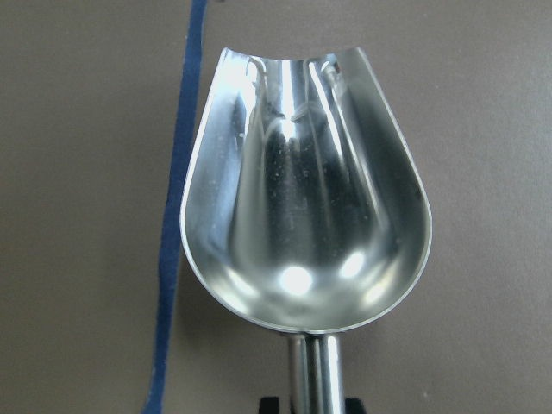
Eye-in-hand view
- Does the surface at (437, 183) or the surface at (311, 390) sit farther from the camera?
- the surface at (437, 183)
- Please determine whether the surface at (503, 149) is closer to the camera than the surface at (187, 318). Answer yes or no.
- no
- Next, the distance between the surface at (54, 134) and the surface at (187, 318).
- approx. 11.8 cm
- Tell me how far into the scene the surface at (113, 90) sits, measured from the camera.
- approx. 21.4 cm
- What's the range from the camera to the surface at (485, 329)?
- approx. 19.1 cm
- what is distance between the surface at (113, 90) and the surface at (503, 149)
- approx. 21.3 cm
